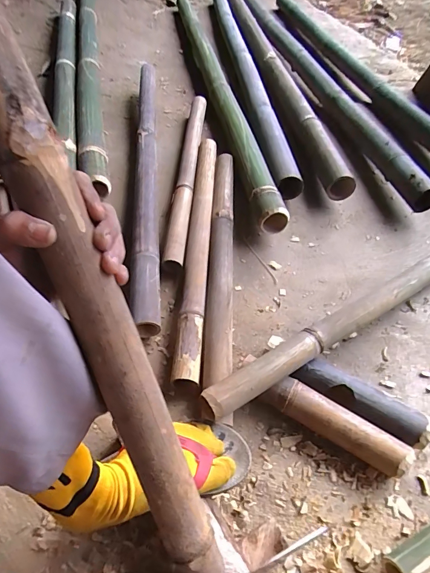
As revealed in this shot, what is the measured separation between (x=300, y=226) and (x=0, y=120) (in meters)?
0.68

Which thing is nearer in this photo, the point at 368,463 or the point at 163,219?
the point at 368,463

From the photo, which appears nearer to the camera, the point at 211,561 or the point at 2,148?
the point at 2,148

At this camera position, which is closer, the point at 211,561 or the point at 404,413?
the point at 211,561

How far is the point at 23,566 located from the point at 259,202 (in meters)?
0.70

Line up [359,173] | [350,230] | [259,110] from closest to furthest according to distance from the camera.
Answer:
[350,230] < [359,173] < [259,110]

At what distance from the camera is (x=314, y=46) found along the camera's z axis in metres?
1.51

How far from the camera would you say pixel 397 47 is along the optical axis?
4.847 feet

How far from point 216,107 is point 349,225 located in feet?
1.85

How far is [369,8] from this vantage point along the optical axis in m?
1.53

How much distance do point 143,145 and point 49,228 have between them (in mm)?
764

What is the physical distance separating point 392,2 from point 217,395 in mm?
1739

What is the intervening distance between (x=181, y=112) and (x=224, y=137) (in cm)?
22.1

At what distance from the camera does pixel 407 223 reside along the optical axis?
82.9 centimetres

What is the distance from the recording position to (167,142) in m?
1.08

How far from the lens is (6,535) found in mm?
480

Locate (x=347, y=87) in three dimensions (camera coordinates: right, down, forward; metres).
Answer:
(0.453, -0.681, 1.266)

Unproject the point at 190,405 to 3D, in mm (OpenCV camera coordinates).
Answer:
(-41, 198, 603)

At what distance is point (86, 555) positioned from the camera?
0.47 meters

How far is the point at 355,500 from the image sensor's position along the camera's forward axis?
20.36 inches

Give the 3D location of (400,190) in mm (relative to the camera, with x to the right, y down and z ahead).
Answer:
(430, -221, 850)

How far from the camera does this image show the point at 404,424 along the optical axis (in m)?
0.53

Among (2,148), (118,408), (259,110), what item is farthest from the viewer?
(259,110)
